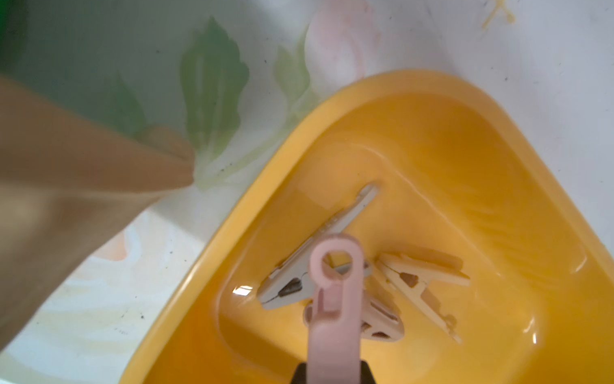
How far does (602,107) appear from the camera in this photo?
17.0cm

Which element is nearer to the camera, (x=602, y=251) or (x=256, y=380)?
(x=602, y=251)

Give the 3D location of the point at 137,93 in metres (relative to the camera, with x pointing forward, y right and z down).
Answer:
(0.126, -0.070, -0.038)

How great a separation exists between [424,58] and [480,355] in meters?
0.19

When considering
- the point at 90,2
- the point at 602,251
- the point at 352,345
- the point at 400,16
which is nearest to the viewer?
the point at 352,345

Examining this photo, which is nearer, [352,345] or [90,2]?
[352,345]

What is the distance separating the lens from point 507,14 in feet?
0.49

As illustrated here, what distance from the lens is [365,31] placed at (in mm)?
139

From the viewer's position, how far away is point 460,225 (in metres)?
0.16

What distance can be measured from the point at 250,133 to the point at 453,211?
0.12m

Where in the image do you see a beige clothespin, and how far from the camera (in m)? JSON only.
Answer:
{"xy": [420, 278], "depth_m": 0.148}

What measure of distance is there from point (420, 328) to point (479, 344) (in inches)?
2.02

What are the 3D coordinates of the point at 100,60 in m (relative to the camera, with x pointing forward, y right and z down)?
(0.123, -0.082, -0.048)

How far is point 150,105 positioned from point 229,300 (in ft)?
0.30

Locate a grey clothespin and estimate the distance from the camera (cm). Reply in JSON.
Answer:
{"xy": [341, 220], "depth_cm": 14.1}

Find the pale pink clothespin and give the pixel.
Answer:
(334, 321)

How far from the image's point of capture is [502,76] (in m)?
0.15

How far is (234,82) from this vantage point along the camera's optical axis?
13.2 cm

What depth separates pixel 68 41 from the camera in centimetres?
12.0

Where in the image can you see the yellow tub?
(412, 79)

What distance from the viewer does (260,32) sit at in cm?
13.1
